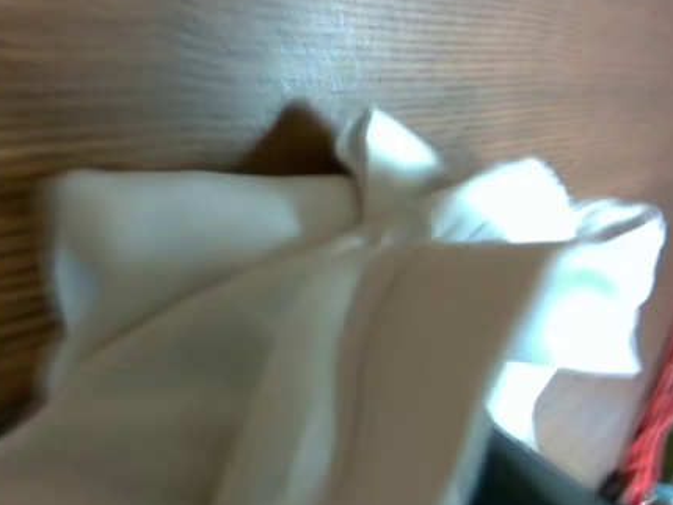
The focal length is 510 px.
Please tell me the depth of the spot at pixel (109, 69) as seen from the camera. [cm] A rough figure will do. Maybe 7cm.
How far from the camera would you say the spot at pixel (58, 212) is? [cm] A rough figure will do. Around 7cm.
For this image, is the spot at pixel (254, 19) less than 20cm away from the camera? Yep
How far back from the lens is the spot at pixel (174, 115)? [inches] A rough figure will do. The spot at pixel (174, 115) sits about 3in away.
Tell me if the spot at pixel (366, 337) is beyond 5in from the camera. Nope
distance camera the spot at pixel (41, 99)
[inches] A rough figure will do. Its depth is about 3in.
